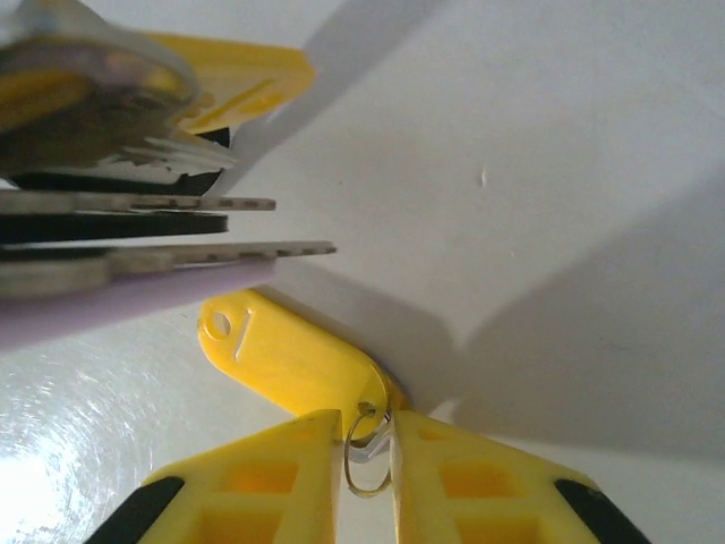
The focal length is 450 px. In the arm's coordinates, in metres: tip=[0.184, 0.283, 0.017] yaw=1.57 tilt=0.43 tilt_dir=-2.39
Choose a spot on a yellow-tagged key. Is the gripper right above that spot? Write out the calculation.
Yellow-tagged key: at (300, 367)
Where the gripper would land: (366, 431)
Gap right in the image ≈ -0.016 m
Gap up in the image ≈ 0.012 m
Image right, in the arm's axes = (cos(yaw), sin(yaw)) = (cos(1.57), sin(1.57)) = (0.001, 1.000)
Image up, in the arm's axes = (-sin(yaw), cos(yaw)) = (-1.000, 0.001)
Move = gap right × image right + gap up × image up = -0.016 × (0.001, 1.000) + 0.012 × (-1.000, 0.001) = (-0.012, -0.016) m
Target = tip + move = (0.184, 0.283) + (-0.012, -0.016) = (0.172, 0.267) m
Distance to move = √((-0.012)² + (-0.016)²) = 0.02000 m
Lined up (within 0.02 m)? 0.02000 ≥ 0.02, so no
